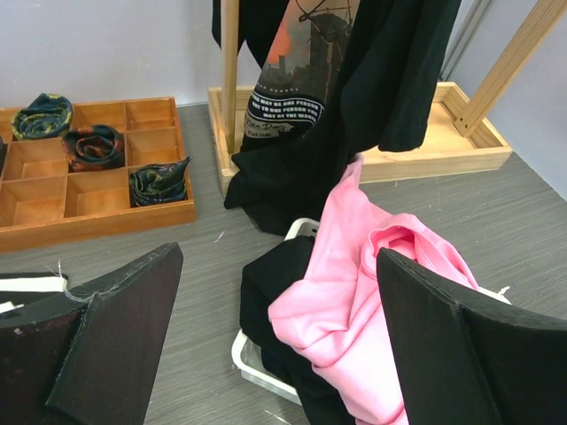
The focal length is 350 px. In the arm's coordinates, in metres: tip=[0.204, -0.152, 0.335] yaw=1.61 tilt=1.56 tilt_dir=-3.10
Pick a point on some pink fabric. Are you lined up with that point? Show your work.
Pink fabric: at (328, 316)
Going straight down, the gripper lands at: (245, 402)
Gap right in the image ≈ 0.058 m
Gap up in the image ≈ 0.035 m
Image right, in the arm's axes = (cos(yaw), sin(yaw)) = (cos(1.61), sin(1.61)) = (-0.039, 0.999)
Image up, in the arm's axes = (-sin(yaw), cos(yaw)) = (-0.999, -0.039)
Move = gap right × image right + gap up × image up = 0.058 × (-0.039, 0.999) + 0.035 × (-0.999, -0.039) = (-0.037, 0.057) m
Target = tip + move = (0.204, -0.152) + (-0.037, 0.057) = (0.167, -0.095) m
Length of the move = √((-0.037)² + 0.057²) = 0.068 m
Lined up (within 0.02 m)? 0.068 ≥ 0.02, so no
